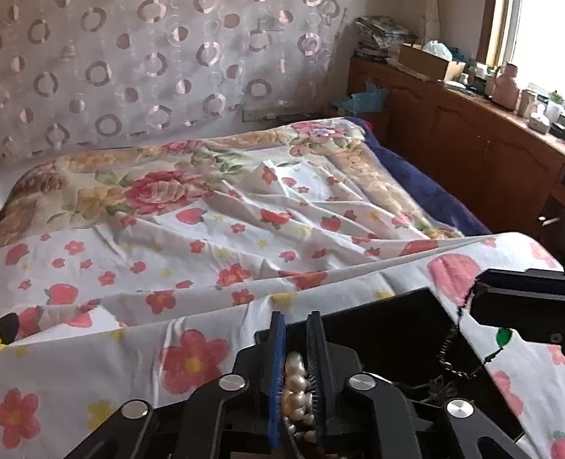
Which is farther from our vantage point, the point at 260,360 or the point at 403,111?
the point at 403,111

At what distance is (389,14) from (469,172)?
134.2cm

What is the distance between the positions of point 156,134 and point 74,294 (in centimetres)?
142.8

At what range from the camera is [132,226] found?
0.734 metres

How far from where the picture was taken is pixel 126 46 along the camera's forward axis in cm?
136.0

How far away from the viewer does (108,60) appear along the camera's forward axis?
1359 mm

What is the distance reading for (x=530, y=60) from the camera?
1212 millimetres

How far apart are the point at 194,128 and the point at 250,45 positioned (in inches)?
24.09

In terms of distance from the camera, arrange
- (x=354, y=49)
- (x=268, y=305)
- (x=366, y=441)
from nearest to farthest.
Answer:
1. (x=366, y=441)
2. (x=268, y=305)
3. (x=354, y=49)

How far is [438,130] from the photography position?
1.448 m

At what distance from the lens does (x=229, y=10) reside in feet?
4.790

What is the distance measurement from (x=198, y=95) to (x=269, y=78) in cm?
45.4

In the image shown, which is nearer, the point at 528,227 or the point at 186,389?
the point at 186,389

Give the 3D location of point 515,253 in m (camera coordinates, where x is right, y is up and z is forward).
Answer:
(0.302, -0.027, 0.327)

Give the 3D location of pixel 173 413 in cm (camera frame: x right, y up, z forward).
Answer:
(-3.0, -4.8, 7.0)

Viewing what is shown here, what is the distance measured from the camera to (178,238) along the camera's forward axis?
0.706 metres

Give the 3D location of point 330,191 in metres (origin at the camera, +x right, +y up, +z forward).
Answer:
(0.141, 0.111, 0.910)

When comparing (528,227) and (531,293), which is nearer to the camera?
(531,293)

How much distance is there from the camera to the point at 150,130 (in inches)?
67.81

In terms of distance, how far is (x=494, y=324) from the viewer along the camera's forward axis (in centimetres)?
10.2

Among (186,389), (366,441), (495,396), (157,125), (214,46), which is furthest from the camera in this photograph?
(157,125)

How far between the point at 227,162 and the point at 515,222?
1.237m

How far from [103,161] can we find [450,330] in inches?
45.91
